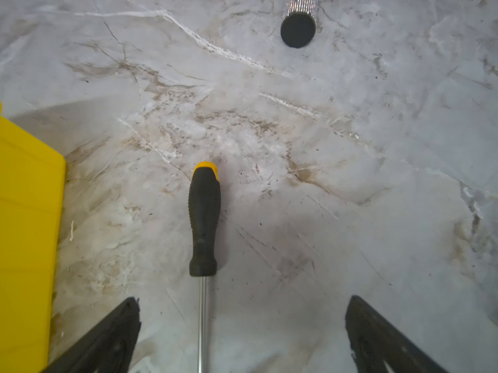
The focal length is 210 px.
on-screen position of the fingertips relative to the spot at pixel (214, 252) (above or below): below
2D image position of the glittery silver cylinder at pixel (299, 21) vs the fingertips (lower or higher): higher
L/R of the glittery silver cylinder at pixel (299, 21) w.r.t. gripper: right
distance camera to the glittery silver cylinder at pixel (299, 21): 22.3 cm
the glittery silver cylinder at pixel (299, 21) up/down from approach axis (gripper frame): up: 13.3 cm
